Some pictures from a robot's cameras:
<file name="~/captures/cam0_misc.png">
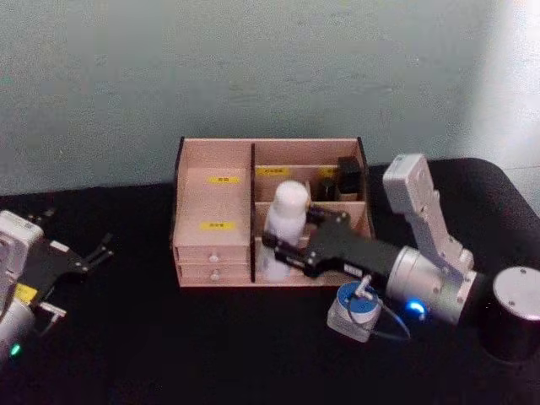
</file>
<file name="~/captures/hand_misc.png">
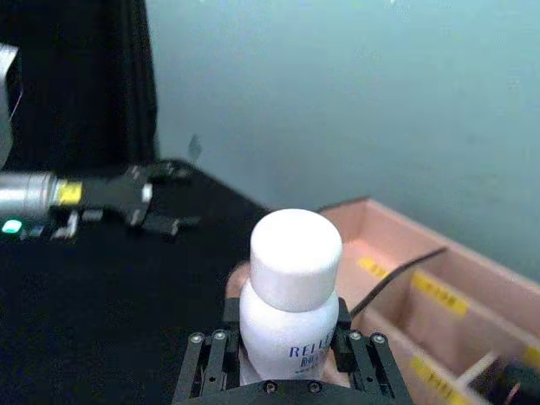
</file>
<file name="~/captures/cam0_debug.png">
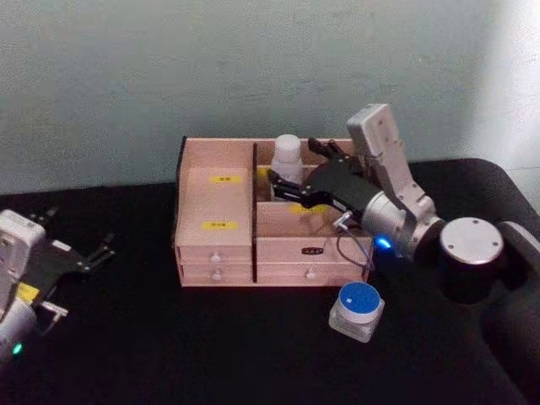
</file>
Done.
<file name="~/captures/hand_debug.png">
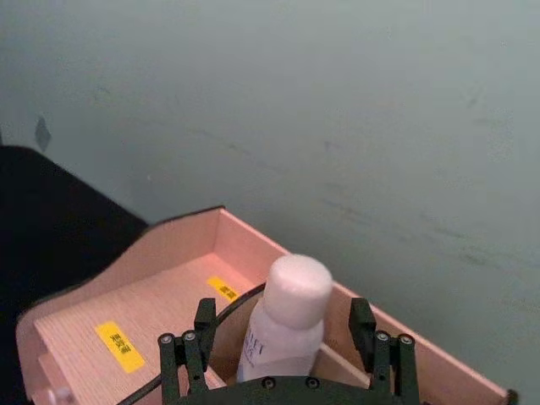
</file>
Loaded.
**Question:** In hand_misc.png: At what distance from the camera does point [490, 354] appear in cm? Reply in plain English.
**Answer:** That's 25.4 centimetres.

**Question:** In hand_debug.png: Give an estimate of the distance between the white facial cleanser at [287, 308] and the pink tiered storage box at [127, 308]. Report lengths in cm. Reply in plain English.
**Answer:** Best guess: 16.3 centimetres.

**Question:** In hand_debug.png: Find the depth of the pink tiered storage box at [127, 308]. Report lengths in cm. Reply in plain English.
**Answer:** It's about 27.0 centimetres away.

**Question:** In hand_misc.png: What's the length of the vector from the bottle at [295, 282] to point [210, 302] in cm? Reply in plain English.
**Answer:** Somewhere around 33.7 centimetres.

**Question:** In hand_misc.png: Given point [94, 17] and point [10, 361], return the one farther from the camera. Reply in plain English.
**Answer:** Point [94, 17] sits farther back.

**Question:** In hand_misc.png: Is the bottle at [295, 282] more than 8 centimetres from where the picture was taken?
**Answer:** yep

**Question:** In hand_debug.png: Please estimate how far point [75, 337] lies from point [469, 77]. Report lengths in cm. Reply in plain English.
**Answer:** Just about 35.5 centimetres.

